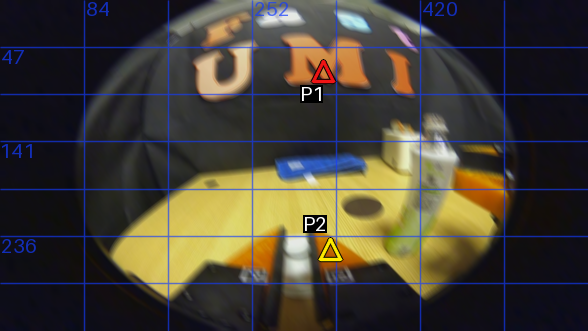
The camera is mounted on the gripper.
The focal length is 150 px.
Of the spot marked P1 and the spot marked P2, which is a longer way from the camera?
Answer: The spot marked P1.
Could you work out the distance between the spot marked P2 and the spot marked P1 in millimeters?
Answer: 674 mm.
